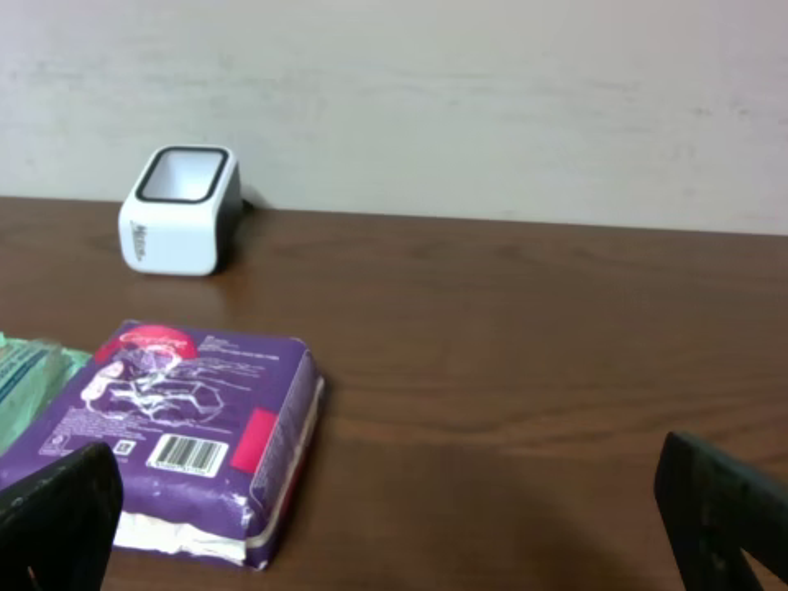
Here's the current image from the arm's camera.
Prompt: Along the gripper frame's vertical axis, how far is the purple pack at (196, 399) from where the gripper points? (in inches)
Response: down by 3.4 in

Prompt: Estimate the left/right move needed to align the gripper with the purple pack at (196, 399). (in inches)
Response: left by 3.6 in

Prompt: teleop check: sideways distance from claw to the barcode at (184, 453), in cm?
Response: left by 8.7 cm

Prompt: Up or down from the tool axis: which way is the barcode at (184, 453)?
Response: down

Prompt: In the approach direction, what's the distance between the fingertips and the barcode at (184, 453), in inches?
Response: 4.4 in

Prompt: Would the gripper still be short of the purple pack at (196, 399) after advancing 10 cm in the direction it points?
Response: yes

